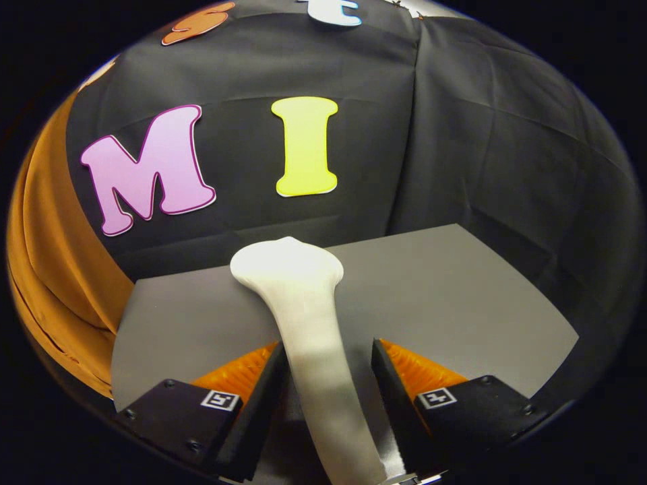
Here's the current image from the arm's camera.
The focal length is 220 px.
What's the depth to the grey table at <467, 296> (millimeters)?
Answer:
202 millimeters
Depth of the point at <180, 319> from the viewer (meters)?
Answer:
0.177 meters
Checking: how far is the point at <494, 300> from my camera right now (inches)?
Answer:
7.5 inches
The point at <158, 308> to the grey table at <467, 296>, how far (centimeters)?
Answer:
34.9 centimeters
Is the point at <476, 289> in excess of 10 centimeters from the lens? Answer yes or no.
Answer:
yes
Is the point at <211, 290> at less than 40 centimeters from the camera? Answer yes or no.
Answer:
yes
